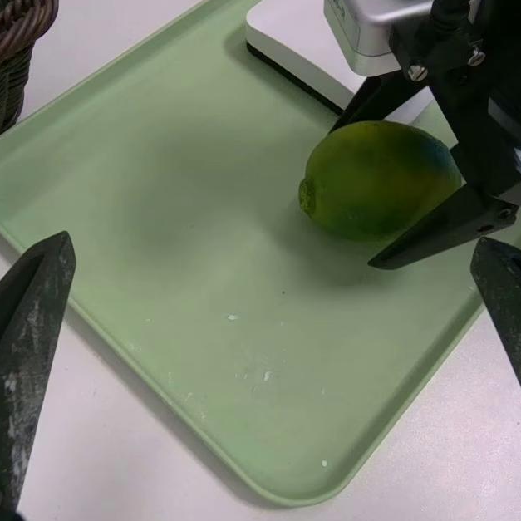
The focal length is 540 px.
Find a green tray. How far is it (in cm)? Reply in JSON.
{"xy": [287, 343], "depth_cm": 28.6}
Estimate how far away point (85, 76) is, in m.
0.352
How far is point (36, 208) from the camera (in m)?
0.307
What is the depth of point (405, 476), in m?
0.264
